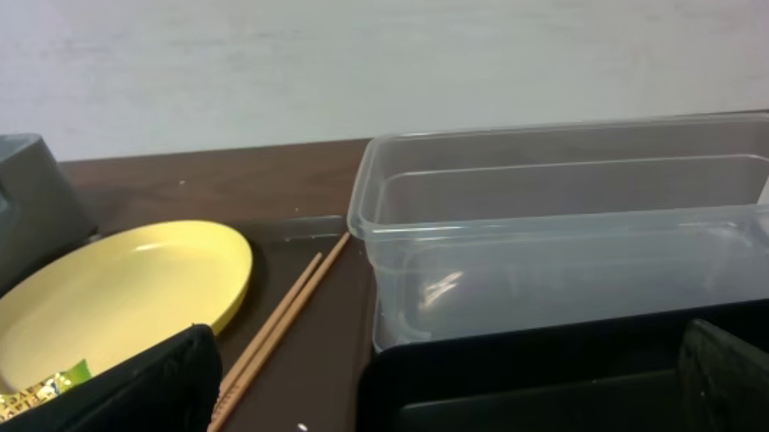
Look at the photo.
Aligning with the black tray seen at 567,389. Lateral correction? Vertical correction? -> 7.2 centimeters to the right and 14.1 centimeters down
In gripper-forward terms, how far away is the yellow plate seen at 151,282 from the tips? -> 24.6 centimeters
tcp to the black tray seen at 567,389 along the approach axis, how far -> 12.4 centimeters
Looking at the image, how far left or right of the fingertips is the yellow plate? -> 24.1 centimeters to the left
